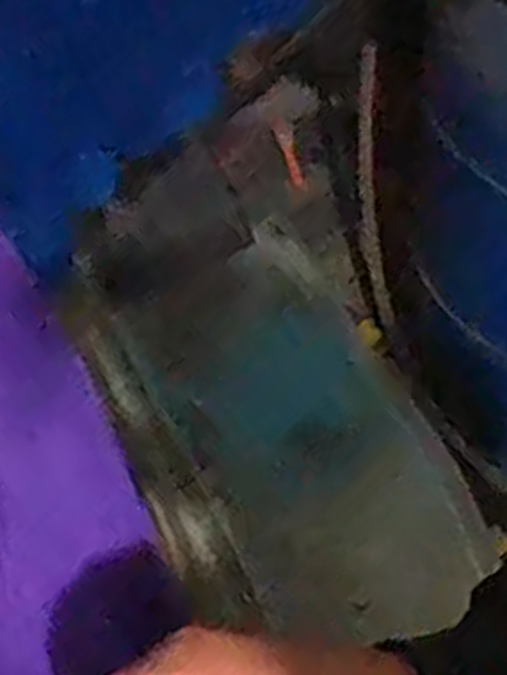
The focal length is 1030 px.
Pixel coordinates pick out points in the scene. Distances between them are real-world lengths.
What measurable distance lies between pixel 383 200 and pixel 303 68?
0.453 metres

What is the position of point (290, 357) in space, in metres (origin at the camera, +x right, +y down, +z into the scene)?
(0.056, 0.029, 1.539)

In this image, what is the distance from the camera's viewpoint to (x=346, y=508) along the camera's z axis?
54.62 inches

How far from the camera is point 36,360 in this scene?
532 millimetres

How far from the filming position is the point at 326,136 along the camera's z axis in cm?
219.7

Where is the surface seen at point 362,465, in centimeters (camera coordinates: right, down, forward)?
(14.6, 17.2, 138.9)

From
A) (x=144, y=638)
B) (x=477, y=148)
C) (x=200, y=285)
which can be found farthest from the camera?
(x=200, y=285)

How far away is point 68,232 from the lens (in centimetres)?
143.4

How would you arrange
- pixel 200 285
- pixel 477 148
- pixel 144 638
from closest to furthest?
1. pixel 144 638
2. pixel 477 148
3. pixel 200 285

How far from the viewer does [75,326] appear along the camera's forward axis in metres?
1.504

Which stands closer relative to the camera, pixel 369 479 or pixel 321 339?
pixel 369 479

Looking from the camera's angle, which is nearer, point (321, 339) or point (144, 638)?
point (144, 638)

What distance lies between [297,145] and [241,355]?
0.810 m

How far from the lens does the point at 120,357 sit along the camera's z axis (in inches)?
59.78

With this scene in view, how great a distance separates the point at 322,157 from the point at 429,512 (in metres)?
1.086

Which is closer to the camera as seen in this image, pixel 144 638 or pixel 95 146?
pixel 144 638

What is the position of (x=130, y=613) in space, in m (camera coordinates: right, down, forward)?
(-0.057, 0.130, 0.490)

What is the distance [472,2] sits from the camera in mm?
1153

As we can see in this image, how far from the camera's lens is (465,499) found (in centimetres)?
131.7

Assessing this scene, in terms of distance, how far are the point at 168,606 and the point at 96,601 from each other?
0.033 meters

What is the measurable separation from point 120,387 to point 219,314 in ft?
0.585

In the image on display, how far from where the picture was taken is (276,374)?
1540 millimetres

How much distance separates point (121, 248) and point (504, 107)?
0.551 metres
